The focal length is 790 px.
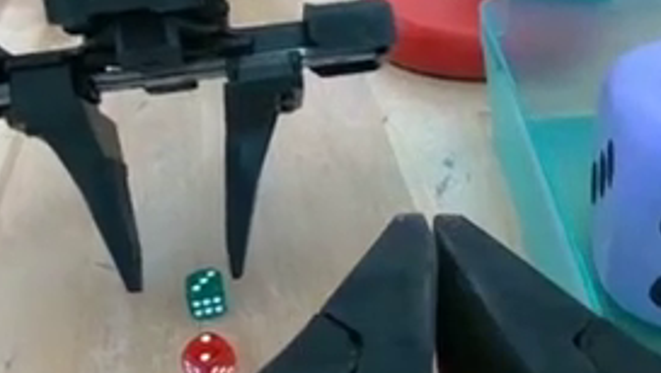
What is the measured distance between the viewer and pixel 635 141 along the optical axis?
245mm

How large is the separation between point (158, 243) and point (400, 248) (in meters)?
0.26

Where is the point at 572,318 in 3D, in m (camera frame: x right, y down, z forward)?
(0.023, 0.012, 0.075)

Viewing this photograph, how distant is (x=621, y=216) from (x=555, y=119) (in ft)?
0.47

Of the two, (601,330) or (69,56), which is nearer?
(601,330)

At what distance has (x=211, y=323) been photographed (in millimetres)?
305

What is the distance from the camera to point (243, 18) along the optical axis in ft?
1.69

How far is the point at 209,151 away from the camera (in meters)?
0.40

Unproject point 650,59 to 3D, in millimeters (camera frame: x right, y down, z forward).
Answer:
(112, -45, 271)

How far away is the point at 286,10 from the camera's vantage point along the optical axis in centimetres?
52.0

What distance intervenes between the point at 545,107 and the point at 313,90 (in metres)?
0.12

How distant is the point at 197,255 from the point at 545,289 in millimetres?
266

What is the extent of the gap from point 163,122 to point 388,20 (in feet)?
0.57

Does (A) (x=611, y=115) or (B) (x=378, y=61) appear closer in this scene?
(A) (x=611, y=115)

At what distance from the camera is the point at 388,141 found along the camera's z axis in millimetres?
388

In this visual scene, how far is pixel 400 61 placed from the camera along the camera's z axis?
441 mm

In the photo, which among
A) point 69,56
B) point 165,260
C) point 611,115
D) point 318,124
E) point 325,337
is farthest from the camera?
point 318,124

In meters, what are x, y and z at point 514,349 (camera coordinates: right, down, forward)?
(0.016, 0.014, 0.069)

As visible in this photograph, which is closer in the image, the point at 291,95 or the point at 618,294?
the point at 618,294

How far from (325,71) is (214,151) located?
0.11 m

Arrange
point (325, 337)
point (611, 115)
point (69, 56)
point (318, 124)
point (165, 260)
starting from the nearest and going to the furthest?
point (325, 337)
point (611, 115)
point (69, 56)
point (165, 260)
point (318, 124)

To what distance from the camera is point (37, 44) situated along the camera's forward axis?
1.673 ft

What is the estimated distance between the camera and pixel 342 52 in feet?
0.95
